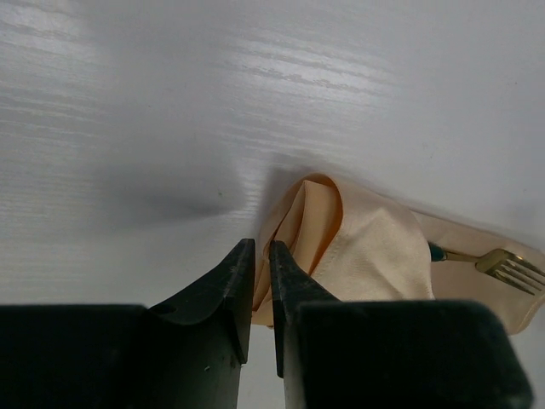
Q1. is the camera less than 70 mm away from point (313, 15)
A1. no

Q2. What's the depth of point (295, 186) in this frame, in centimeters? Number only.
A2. 17.1

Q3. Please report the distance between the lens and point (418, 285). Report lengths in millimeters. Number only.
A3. 195

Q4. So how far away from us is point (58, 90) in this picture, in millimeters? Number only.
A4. 123

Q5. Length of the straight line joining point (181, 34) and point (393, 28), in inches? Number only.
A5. 3.9

